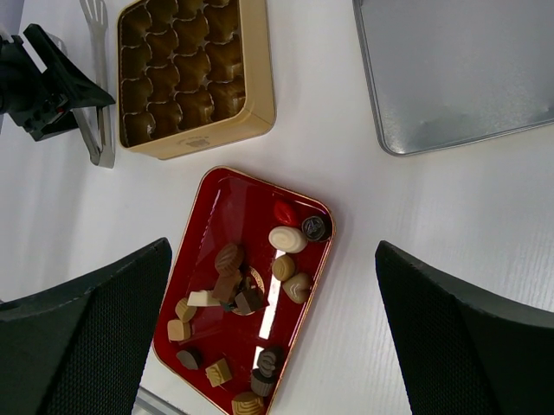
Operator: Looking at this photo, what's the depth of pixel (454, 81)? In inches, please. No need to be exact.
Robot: Estimated at 11 in.
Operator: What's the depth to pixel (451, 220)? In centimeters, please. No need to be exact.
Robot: It's roughly 28 cm from the lens.
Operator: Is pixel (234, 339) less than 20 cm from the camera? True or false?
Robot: False.
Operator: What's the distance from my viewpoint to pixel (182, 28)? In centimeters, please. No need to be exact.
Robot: Looks like 37 cm.
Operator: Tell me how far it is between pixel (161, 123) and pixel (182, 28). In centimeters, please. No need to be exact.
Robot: ~11 cm
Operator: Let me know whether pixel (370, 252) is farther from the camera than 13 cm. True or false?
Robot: True.
